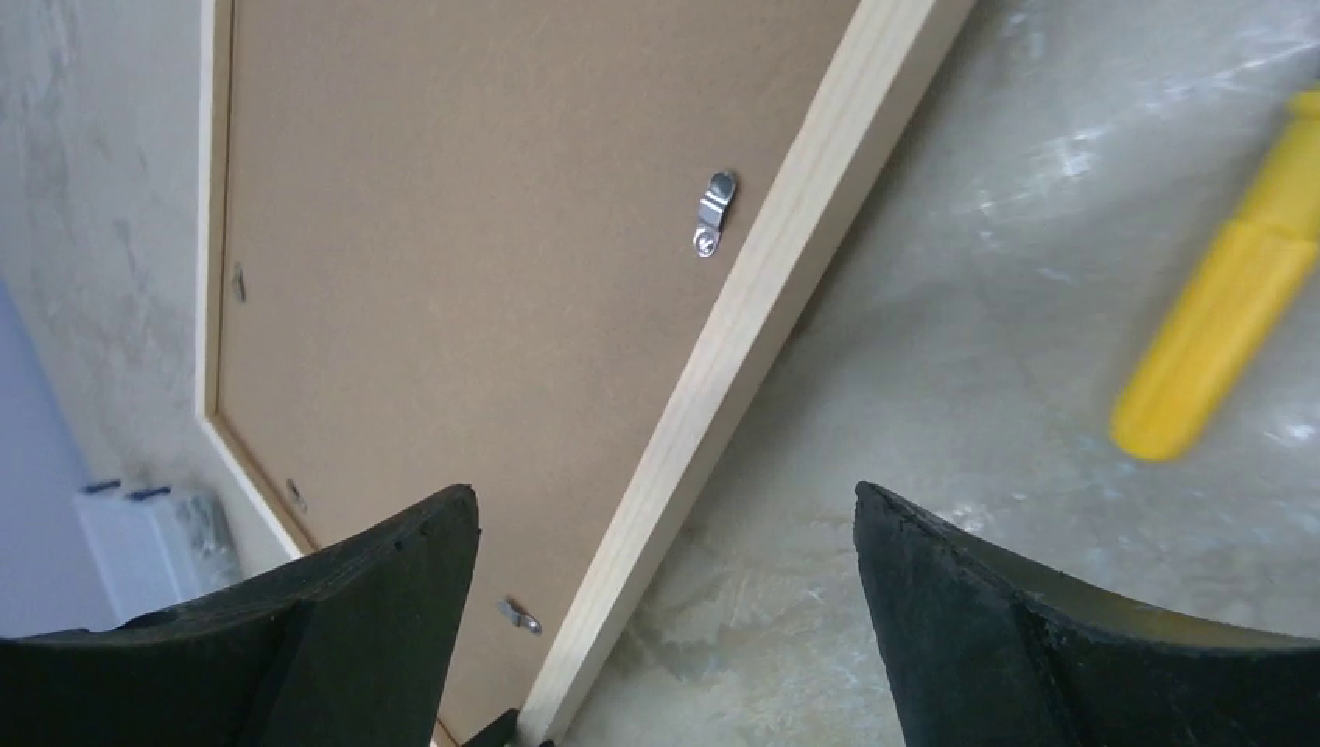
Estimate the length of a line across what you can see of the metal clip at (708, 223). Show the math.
Actual size ≈ 2.6 cm
Edges: (699, 255), (725, 171)
Size in pixels = √((725 - 699)² + (255 - 171)²) = 88 px
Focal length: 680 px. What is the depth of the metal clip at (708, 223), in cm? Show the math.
Distance from the camera = focal length × actual size / size in pixels = 680 × 2.6 / 88 = 20.1 cm
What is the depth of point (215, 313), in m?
0.42
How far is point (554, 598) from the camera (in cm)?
28.2
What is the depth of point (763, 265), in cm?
18.6
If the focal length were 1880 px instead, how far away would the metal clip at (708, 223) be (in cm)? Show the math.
Distance from the camera = focal length × actual size / size in pixels = 1880 × 2.6 / 88 = 55.5 cm
